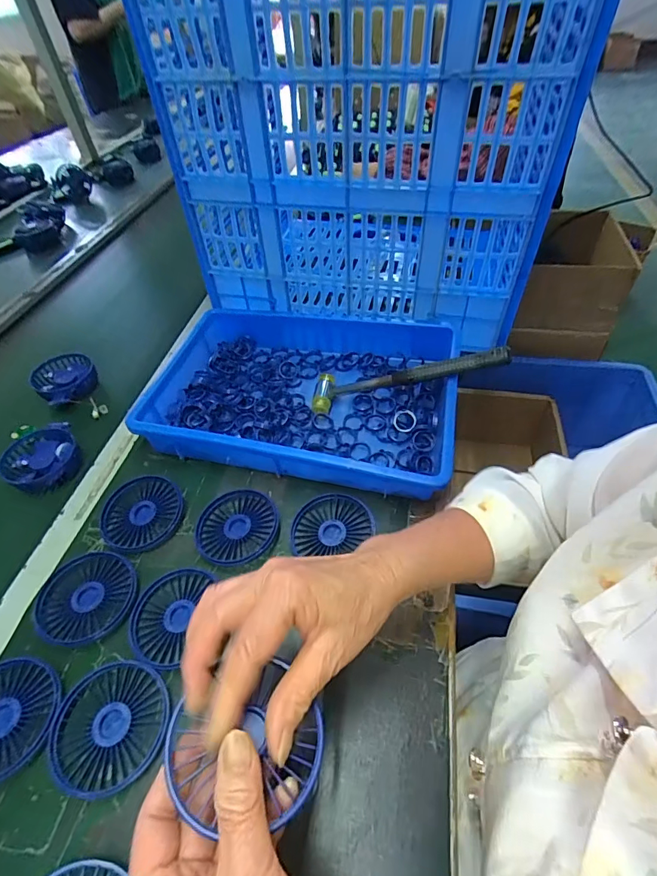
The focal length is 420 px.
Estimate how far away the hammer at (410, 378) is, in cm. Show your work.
Opposite edges: (311, 402), (507, 347)
True span across the view: about 24.5 cm
Apparent span = sqrt((507 - 311)^2 + (402 - 347)^2) = 204 px
Distance from the camera = focal length * true span / apparent span = 420 * 24.5 / 204 = 50.4 cm
